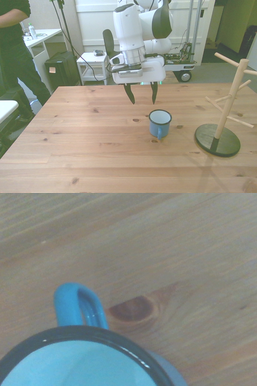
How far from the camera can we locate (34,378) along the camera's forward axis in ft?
0.732

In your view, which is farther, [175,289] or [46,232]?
[46,232]

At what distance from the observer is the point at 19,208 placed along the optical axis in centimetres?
29.1

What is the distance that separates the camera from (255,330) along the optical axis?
0.244 meters

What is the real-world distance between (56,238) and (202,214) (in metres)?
0.089

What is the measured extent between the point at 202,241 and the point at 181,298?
34mm

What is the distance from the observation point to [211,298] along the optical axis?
0.253 m

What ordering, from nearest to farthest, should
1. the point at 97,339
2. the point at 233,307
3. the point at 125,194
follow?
the point at 97,339 → the point at 233,307 → the point at 125,194

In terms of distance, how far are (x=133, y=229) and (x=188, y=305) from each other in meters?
0.056

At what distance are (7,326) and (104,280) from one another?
6.5cm

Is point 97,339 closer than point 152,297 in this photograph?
Yes

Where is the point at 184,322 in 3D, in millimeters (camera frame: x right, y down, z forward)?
(32, 19, 255)

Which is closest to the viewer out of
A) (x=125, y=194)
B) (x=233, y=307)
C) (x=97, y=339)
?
(x=97, y=339)

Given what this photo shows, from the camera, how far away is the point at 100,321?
0.854ft

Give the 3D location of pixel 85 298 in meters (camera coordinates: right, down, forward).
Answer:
(-0.023, 0.005, 0.254)

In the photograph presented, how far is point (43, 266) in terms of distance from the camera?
282mm

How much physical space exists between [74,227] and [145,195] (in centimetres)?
4.7

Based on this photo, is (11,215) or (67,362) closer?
(67,362)

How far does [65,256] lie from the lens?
27.9 centimetres

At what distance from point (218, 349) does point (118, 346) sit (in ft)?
0.287

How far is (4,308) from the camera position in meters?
0.284

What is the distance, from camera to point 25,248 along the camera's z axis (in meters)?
0.287

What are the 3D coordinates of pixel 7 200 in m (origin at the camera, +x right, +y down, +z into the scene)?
(-0.074, -0.055, 0.294)
